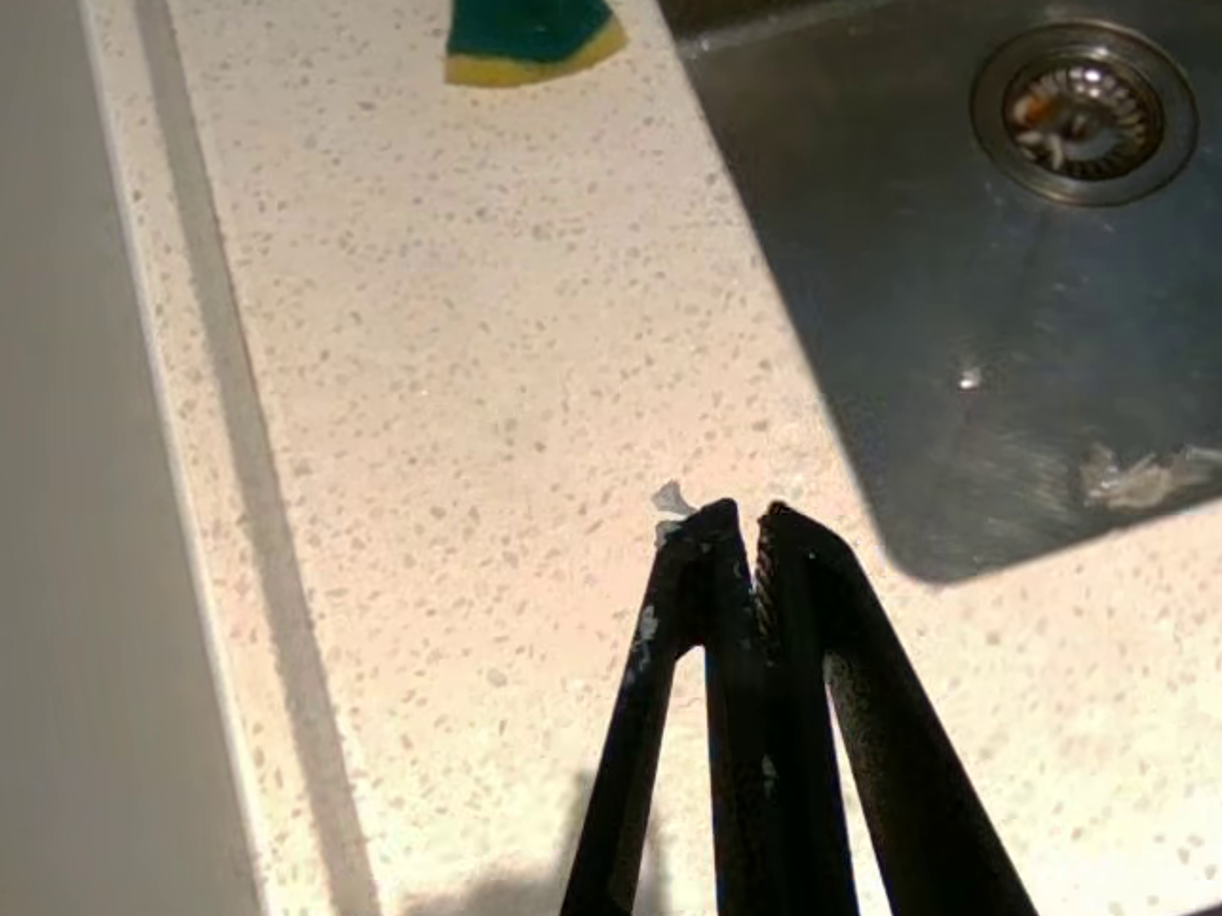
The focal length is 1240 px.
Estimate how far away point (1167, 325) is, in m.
0.60
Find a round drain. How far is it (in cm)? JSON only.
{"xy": [1086, 118], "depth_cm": 64.5}
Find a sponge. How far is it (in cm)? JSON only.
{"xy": [536, 27], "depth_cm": 37.9}
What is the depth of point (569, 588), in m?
0.32
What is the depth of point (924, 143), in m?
0.65
